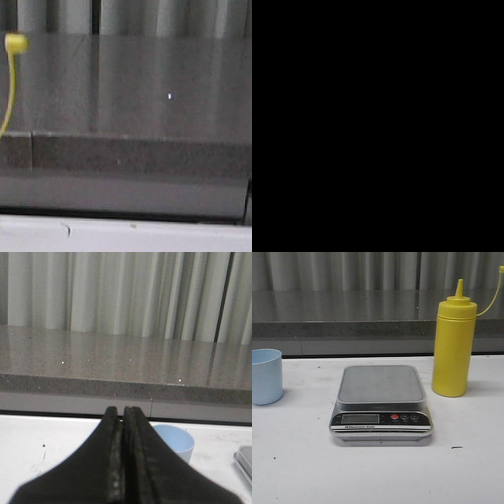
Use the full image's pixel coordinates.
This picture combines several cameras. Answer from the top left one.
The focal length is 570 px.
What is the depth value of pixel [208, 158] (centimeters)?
57.8 centimeters
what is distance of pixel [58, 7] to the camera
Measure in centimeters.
118.7 centimeters
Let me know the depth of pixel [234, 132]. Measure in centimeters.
60.0 centimeters
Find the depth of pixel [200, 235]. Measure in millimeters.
586 millimeters
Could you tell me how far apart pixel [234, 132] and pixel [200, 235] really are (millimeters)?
112 millimeters
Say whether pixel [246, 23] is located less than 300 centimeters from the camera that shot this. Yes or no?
yes
